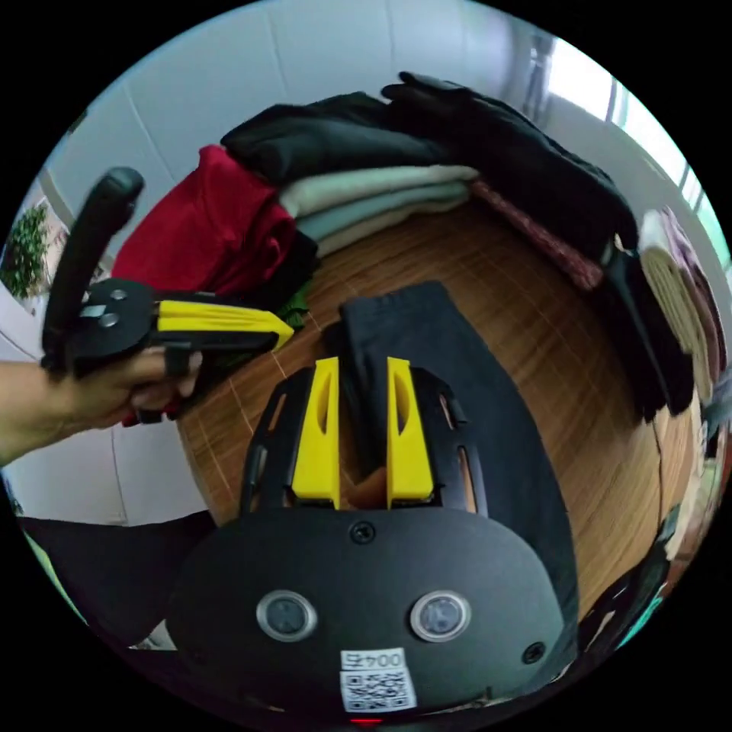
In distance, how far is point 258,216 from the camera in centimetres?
17.1

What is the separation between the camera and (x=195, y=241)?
17.0 cm

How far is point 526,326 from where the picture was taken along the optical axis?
0.27 m

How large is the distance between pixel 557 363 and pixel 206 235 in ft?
1.66

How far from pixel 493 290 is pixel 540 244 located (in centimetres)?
18.0

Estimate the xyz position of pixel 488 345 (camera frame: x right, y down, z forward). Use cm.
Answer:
(16.7, -3.7, 26.8)

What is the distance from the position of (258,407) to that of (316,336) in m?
0.12

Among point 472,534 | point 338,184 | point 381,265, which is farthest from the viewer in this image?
point 381,265

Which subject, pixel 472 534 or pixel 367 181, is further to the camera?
pixel 367 181

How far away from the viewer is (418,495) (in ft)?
0.20

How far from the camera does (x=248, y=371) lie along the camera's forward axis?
264 millimetres

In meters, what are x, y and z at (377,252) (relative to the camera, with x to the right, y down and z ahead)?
(0.015, -0.196, 0.322)

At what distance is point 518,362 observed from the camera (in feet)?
0.85

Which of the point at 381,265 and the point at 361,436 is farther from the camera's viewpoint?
the point at 381,265

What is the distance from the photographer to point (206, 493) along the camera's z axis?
21.3cm

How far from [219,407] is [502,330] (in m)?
0.42

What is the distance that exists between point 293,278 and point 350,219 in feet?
0.44

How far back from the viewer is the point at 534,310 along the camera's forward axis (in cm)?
28.2

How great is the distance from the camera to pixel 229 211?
166 mm

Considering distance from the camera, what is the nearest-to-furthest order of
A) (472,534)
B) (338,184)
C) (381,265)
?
(472,534) → (338,184) → (381,265)

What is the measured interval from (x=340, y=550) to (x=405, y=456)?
0.122ft

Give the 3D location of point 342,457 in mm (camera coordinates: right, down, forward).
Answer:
(-29, 98, 230)

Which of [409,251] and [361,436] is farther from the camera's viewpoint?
[409,251]
